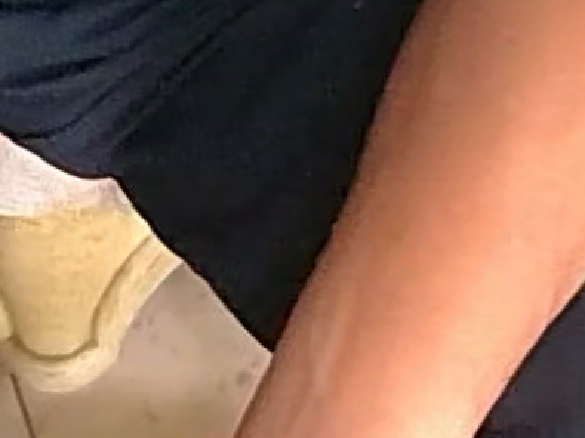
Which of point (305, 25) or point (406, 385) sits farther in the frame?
point (305, 25)

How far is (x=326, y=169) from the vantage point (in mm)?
455

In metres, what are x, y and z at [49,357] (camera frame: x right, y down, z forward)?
(-0.175, 0.100, 0.773)

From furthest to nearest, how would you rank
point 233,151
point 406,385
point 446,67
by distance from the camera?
point 233,151, point 446,67, point 406,385

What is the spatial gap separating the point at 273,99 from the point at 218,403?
43.6 cm

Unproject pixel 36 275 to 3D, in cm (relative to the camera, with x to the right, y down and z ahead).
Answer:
(-16.9, 3.8, 70.6)

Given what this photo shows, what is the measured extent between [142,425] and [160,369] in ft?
0.149

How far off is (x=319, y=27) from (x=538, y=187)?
0.536 ft

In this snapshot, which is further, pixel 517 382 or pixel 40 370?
pixel 40 370

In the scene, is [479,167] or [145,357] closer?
[479,167]

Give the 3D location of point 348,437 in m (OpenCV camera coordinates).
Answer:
(0.015, 0.059, 0.299)

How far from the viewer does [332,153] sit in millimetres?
456

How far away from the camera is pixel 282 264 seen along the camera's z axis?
0.452m

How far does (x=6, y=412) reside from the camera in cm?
80.8

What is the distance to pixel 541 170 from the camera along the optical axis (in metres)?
0.318

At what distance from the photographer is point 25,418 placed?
808 millimetres

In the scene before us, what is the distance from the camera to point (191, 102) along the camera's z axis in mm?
459

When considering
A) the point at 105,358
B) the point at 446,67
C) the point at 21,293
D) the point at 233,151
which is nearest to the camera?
the point at 446,67

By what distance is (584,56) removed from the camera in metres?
0.323

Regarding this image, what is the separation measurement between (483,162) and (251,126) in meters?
0.152

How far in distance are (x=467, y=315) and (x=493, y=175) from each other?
0.041 meters

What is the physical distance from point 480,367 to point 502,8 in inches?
4.30

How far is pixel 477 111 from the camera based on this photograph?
32.5 centimetres
